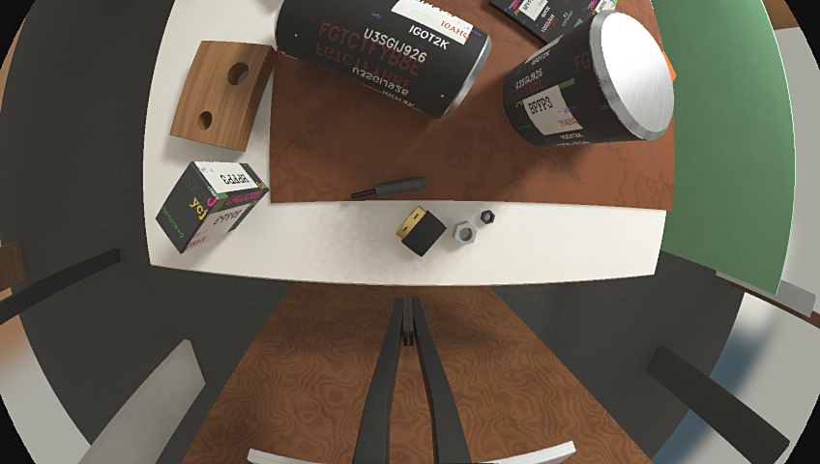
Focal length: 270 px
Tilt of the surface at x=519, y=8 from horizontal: 19 deg
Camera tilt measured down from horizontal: 76 deg
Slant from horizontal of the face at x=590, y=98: 90 deg
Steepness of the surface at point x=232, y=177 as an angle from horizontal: 90 deg
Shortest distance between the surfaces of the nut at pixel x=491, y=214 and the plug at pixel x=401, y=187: 2 inches
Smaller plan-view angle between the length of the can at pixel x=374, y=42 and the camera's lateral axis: 26 deg
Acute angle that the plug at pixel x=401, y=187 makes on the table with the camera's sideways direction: 11 deg
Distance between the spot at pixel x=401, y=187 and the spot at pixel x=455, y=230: 2 inches
